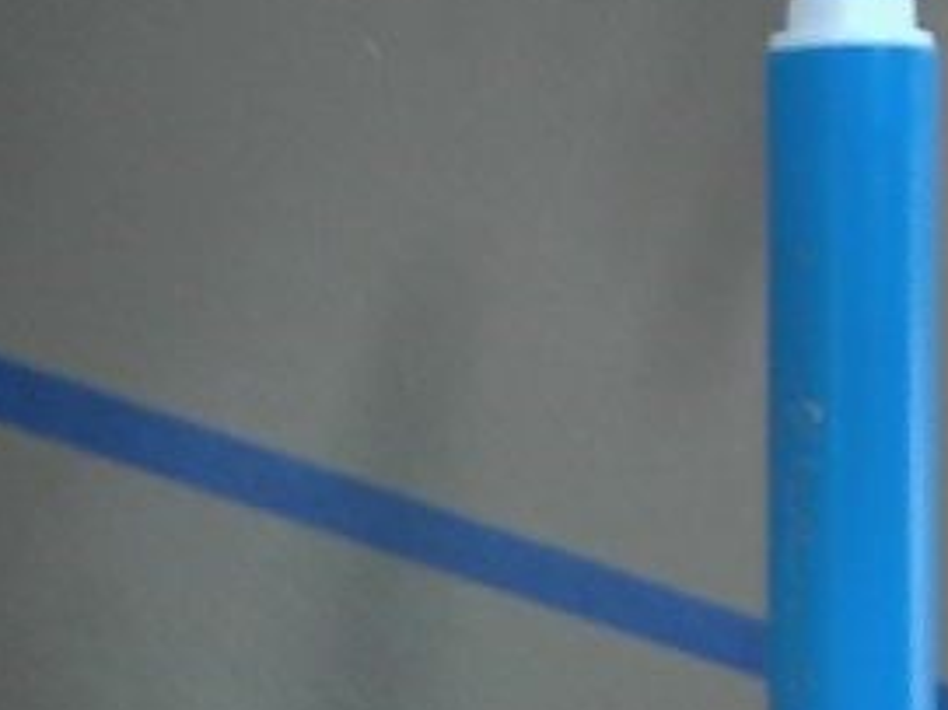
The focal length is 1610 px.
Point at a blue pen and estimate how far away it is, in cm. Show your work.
Pixel: (851, 57)
Edges: (771, 494), (935, 494)
Span in the image = 935 - 771 = 164 px
Actual span ≈ 1.3 cm
Distance from the camera = focal length * actual span / span in the image = 1610 * 1.3 / 164 = 12.8 cm
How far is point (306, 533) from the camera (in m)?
0.258
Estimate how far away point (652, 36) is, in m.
0.261
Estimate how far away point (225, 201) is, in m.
0.248
